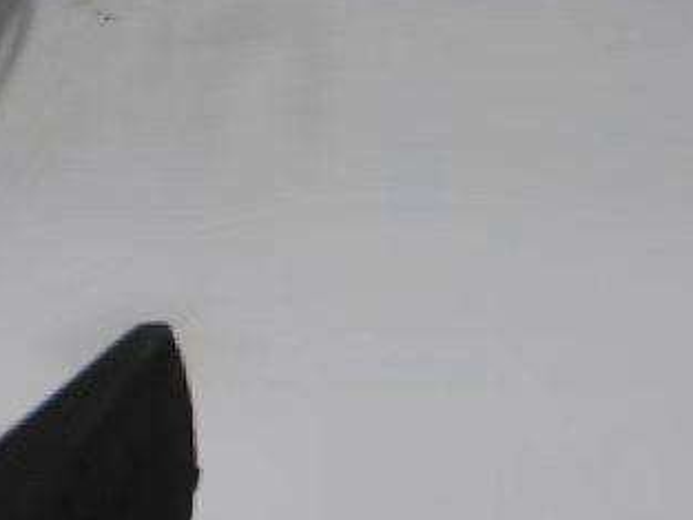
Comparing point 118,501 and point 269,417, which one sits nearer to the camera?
point 118,501

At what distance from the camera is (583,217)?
39.8 cm

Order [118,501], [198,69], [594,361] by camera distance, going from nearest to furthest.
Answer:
[118,501] < [594,361] < [198,69]

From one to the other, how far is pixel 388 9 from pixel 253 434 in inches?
8.08

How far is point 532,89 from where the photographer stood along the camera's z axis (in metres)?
0.438

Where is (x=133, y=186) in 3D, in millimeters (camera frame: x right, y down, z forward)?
(-79, -28, 425)

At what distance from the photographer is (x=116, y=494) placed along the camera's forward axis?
0.334ft

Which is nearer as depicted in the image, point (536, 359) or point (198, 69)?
point (536, 359)

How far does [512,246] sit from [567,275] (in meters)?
0.023

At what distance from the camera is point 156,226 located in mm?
413

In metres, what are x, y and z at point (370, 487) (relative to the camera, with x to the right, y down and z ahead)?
(0.008, 0.071, 0.347)

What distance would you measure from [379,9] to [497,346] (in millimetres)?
178

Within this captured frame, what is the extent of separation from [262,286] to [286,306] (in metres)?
0.013

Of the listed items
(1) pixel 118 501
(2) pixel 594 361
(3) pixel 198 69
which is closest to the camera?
(1) pixel 118 501

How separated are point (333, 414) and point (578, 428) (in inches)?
3.15

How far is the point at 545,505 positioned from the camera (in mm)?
337

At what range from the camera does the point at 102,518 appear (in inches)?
3.91

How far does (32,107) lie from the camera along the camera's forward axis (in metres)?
0.458

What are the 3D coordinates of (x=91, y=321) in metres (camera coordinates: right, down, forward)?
(-0.086, 0.021, 0.391)

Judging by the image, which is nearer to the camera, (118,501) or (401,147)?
(118,501)

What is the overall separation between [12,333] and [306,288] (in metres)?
0.099

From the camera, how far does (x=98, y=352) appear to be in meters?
0.383

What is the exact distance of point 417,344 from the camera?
0.374 meters
